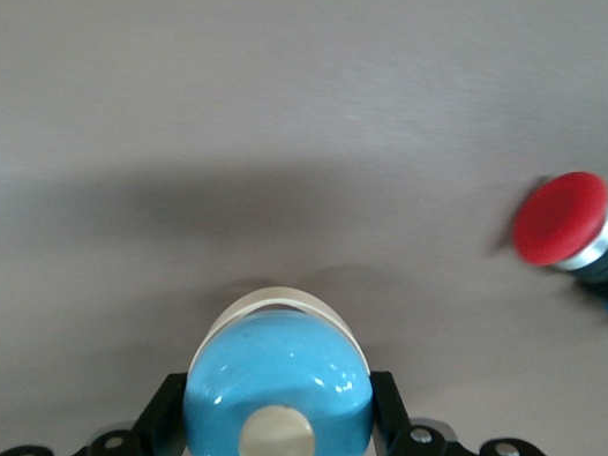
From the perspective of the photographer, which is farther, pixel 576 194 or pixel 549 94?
pixel 549 94

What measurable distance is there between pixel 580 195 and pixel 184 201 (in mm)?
141

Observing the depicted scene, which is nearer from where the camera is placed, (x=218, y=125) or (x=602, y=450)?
(x=218, y=125)

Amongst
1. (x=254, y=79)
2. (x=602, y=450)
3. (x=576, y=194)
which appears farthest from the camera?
(x=602, y=450)

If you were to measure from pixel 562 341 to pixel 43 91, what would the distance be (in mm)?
228

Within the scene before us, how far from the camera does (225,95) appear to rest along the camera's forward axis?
0.17m

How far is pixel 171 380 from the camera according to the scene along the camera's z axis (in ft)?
0.48

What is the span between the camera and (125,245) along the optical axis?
0.578 ft

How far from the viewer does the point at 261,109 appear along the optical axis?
16.9 cm

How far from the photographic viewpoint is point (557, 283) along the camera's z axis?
0.588ft

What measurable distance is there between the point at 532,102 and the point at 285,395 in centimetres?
14.0

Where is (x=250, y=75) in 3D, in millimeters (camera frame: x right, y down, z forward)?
(-20, -57, 167)

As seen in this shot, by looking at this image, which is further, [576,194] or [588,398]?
[588,398]

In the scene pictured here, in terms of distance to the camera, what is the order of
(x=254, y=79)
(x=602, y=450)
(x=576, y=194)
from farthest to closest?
(x=602, y=450), (x=254, y=79), (x=576, y=194)

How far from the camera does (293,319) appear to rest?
13.2 cm

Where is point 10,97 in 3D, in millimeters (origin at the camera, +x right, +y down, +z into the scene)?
(-110, -49, 168)

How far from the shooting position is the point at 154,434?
0.389 ft

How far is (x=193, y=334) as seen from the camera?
182 millimetres

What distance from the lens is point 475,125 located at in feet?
0.56

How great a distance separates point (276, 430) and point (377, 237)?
87mm

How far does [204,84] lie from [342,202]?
0.07m

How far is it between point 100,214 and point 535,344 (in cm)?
18.4

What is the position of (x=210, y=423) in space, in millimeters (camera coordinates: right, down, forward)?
(-25, 52, 119)
